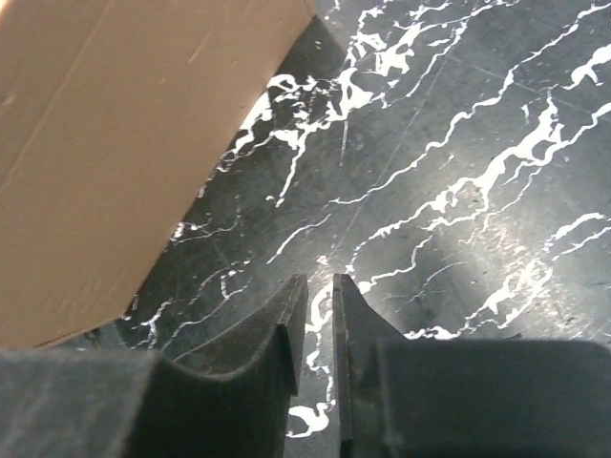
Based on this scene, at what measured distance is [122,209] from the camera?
23.1 centimetres

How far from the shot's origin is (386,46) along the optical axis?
0.869 feet

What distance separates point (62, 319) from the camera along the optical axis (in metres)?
0.247

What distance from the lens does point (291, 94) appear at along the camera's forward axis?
0.934 ft

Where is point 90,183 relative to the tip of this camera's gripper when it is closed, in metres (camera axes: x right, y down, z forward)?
(-0.101, -0.040, 0.045)

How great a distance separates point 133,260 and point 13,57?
0.168 meters

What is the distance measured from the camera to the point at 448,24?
0.828ft

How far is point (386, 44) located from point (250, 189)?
131mm

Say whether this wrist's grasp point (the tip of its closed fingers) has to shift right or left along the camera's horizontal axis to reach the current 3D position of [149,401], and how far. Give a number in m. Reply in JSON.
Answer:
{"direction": "left", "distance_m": 0.019}

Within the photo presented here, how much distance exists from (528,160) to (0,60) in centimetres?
24.2

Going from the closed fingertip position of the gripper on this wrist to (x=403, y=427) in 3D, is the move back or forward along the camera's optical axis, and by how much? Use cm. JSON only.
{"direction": "back", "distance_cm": 11.5}

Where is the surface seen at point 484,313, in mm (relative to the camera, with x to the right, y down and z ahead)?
(105, 50, 234)

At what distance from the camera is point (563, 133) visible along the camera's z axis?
226mm

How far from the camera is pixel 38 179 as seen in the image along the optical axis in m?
0.167

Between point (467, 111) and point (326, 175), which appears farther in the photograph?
point (326, 175)

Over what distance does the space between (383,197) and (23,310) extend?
0.658 ft

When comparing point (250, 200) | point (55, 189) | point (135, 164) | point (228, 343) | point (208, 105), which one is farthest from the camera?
point (250, 200)

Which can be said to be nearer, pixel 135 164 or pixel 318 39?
pixel 135 164

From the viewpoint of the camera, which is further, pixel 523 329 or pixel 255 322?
pixel 523 329

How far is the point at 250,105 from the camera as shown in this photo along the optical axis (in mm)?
287

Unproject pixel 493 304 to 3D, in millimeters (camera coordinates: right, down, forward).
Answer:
(110, 44, 233)

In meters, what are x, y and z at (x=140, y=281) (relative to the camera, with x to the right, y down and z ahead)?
(-0.120, 0.039, 0.313)

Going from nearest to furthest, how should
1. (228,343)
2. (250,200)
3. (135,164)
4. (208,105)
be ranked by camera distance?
(228,343)
(135,164)
(208,105)
(250,200)

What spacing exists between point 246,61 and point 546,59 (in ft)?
0.578

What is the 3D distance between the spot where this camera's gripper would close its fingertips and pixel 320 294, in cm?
12.2

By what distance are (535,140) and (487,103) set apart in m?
0.036

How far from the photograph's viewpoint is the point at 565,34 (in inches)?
9.03
